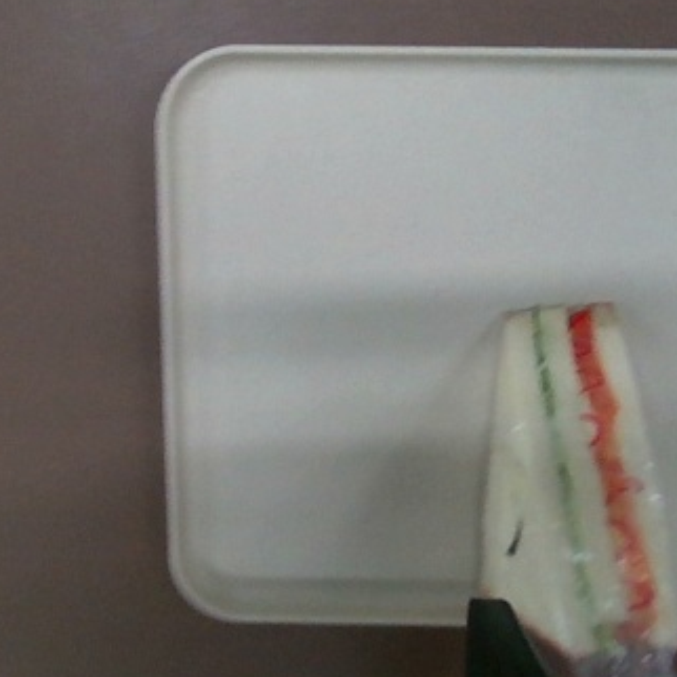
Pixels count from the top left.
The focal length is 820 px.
remaining stroke from fingertips to the tray @ (331, 253): 0.21 m.
lateral correction for the tray @ (331, 253): Right.
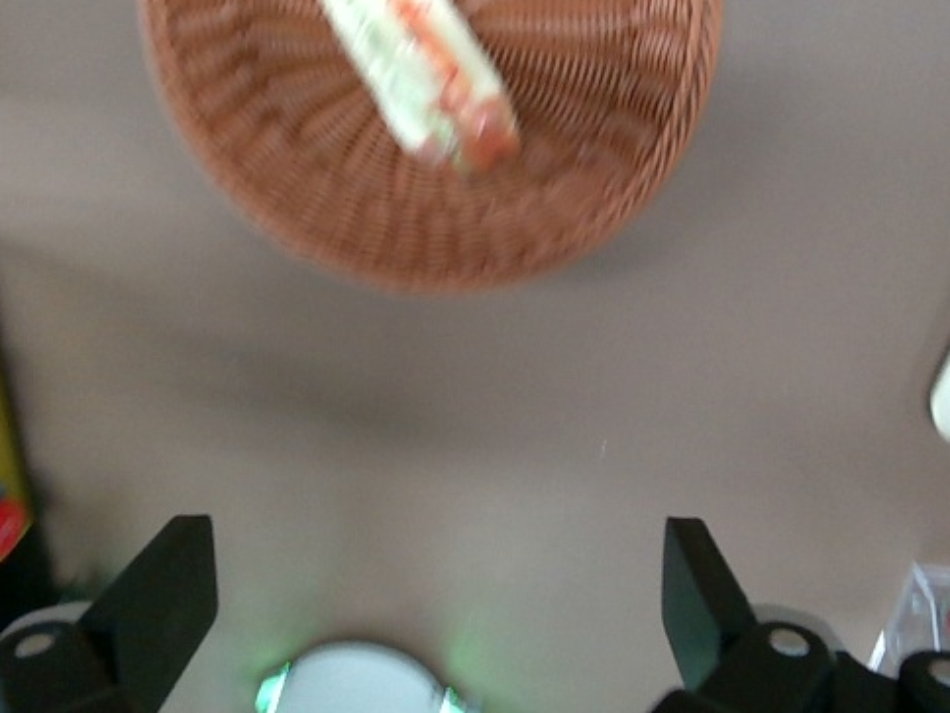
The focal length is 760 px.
remaining stroke from fingertips to the sandwich: 0.21 m.
lateral correction for the sandwich: Left.
